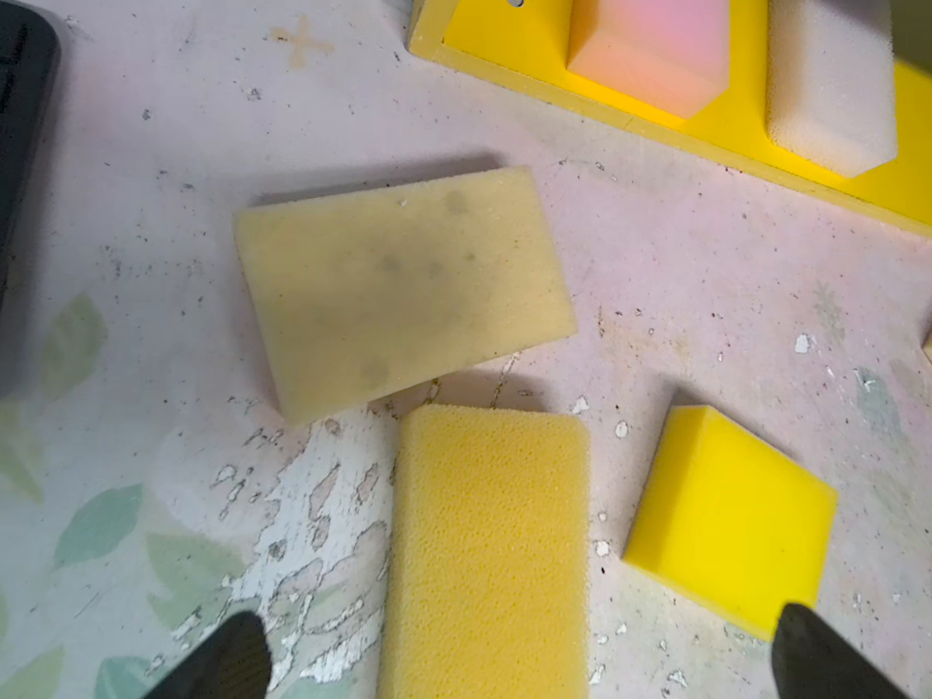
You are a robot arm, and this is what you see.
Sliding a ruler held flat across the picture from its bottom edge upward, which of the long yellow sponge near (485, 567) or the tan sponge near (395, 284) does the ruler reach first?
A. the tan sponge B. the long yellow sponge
B

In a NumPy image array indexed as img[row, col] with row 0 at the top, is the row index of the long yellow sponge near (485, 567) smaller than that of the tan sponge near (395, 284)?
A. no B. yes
A

